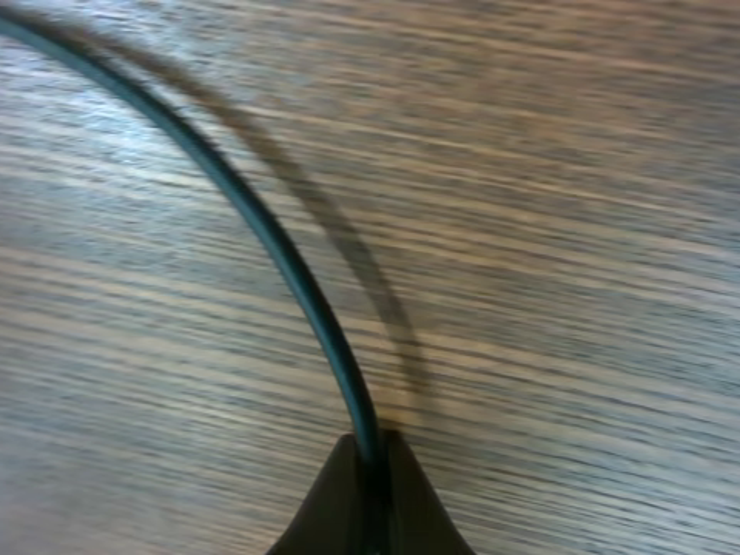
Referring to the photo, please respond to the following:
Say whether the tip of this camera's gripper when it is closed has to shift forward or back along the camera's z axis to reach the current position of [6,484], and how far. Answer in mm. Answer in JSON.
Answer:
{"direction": "forward", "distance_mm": 21}

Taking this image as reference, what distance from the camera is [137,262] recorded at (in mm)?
92

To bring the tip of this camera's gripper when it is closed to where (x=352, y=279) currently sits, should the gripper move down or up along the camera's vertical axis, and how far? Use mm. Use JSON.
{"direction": "up", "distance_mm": 34}

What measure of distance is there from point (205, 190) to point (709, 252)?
82mm

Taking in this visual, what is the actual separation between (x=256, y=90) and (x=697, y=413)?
92mm

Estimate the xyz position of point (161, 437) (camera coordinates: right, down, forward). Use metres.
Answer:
(-0.044, 0.033, 0.104)

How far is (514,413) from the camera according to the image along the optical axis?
3.57 inches

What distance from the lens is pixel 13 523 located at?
119mm

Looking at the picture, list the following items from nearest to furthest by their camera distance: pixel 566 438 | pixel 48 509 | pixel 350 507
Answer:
pixel 350 507
pixel 566 438
pixel 48 509

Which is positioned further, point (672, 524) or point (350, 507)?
point (672, 524)

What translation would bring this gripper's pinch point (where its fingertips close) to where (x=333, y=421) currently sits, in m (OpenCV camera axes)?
(-0.008, -0.007, 0.002)

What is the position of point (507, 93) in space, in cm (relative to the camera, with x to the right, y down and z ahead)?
(2.1, -2.8, 7.4)

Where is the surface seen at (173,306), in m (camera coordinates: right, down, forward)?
(-0.037, 0.005, 0.094)

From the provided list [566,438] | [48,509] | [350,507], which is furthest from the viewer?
[48,509]

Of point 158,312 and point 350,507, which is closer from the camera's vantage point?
point 350,507

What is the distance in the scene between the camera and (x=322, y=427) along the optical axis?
0.10 meters

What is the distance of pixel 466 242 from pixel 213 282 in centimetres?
4.6

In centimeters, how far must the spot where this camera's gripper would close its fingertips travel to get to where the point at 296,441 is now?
1.6

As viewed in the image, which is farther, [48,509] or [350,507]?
[48,509]

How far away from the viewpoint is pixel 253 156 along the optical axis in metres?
0.08

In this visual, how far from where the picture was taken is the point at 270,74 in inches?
3.09

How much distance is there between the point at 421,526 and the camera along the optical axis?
0.06 meters

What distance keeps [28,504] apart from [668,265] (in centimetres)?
14.4

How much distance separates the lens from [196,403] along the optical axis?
3.95 inches

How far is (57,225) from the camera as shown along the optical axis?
0.304 feet

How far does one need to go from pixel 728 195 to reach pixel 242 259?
0.257ft

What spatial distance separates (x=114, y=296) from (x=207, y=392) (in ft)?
0.08
